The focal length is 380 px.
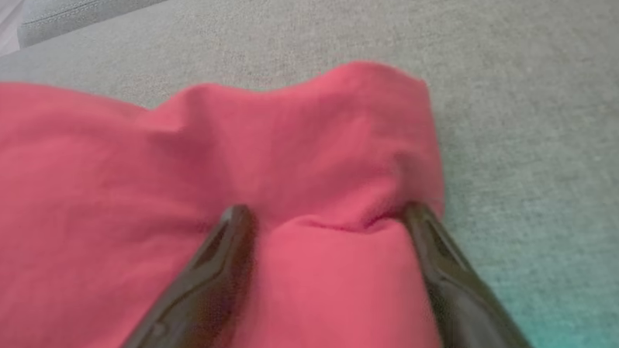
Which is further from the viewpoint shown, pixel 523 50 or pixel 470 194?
pixel 523 50

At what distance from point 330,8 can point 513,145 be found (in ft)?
0.37

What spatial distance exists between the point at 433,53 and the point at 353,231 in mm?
80

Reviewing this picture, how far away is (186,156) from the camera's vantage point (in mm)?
105

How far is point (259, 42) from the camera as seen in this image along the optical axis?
0.18 meters

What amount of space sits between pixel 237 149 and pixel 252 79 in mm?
62

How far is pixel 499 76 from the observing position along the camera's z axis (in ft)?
0.40

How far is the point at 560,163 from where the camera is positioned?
0.10 metres

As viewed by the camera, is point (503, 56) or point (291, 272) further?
point (503, 56)

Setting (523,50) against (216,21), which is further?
(216,21)

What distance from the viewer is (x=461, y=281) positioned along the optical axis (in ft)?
0.25

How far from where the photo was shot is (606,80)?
0.11 meters

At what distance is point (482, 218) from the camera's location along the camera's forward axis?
9.3cm

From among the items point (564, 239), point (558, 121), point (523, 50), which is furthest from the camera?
point (523, 50)

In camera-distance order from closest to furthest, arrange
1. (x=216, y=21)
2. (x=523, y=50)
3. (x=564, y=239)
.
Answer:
(x=564, y=239) → (x=523, y=50) → (x=216, y=21)

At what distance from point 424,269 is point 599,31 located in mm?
109

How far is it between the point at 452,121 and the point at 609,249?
0.05 metres

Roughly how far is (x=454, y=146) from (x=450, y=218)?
0.079ft

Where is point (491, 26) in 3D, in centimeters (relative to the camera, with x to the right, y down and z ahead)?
(6.7, -5.4, 13.9)

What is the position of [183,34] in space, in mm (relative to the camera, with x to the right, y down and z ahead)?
(-68, -75, 210)

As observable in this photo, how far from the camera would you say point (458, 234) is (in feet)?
0.30

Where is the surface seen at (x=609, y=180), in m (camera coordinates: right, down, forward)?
(0.074, 0.002, 0.091)

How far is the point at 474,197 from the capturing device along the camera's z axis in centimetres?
9.7
